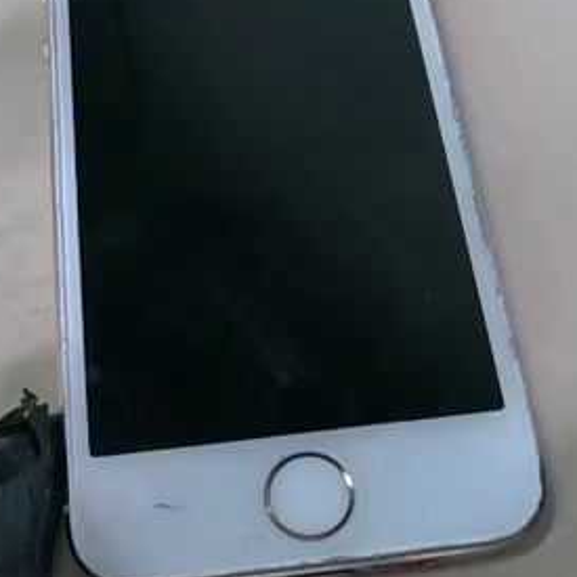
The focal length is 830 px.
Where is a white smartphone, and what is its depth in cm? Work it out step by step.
Position in the image: (296, 397)
Opposite edges: (59, 240), (478, 221)
Size in pixels = √((478 - 59)² + (240 - 221)²) = 419 px
Real size ≈ 5.3 cm
Distance = focal length · real size / size in pixels = 830 · 5.3 / 419 = 10.5 cm
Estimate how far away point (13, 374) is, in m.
0.105
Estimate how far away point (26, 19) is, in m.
0.125
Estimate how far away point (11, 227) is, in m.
0.112
